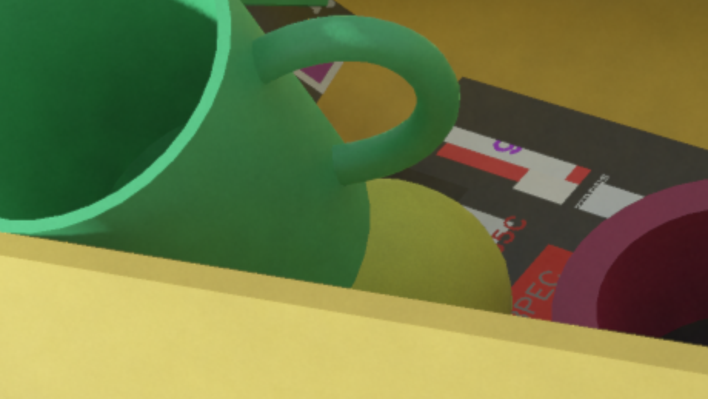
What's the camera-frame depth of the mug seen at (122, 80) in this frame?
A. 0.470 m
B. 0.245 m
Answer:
A. 0.470 m
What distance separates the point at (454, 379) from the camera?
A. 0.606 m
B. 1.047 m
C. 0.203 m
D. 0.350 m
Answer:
D. 0.350 m
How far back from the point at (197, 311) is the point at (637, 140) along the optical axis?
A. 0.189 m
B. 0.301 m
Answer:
B. 0.301 m
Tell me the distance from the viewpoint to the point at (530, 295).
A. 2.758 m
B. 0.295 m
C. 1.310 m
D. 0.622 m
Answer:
D. 0.622 m
